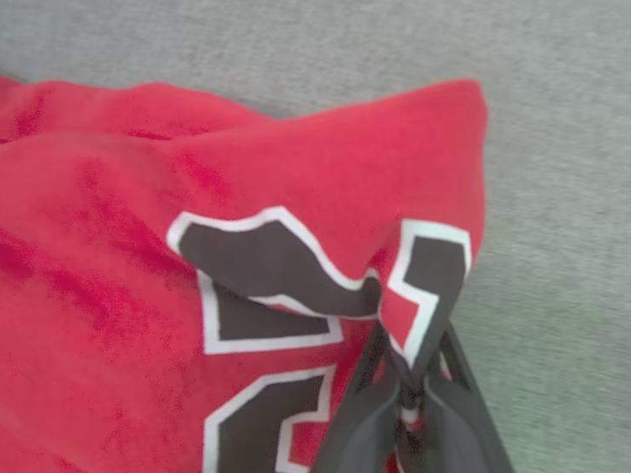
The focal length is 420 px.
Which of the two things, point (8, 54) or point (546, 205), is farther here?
point (8, 54)

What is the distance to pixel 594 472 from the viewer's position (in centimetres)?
11.4

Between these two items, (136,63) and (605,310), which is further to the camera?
(136,63)

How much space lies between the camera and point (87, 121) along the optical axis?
0.151m

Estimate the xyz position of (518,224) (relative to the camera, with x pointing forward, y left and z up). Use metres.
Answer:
(0.130, -0.066, 0.004)

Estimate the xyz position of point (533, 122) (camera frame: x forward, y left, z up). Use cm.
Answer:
(13.6, -7.5, 4.0)

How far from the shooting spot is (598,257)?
0.406 ft

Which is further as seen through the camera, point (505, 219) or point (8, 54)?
point (8, 54)

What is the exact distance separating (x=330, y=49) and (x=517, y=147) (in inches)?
2.92

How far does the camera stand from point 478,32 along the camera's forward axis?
0.146 metres

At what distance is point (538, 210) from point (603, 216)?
2.2cm

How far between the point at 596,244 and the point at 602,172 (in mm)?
25

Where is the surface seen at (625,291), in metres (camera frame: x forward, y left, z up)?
(0.120, -0.100, -0.018)

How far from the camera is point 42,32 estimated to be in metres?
0.172

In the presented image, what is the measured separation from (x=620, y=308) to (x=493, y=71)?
9.2 centimetres

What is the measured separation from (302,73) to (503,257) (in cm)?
9.3

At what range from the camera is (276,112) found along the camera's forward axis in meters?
0.148

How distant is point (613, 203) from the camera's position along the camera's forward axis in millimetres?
126

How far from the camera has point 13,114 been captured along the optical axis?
0.511 feet

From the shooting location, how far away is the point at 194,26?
16.3 cm

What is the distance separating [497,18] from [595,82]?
0.140 ft
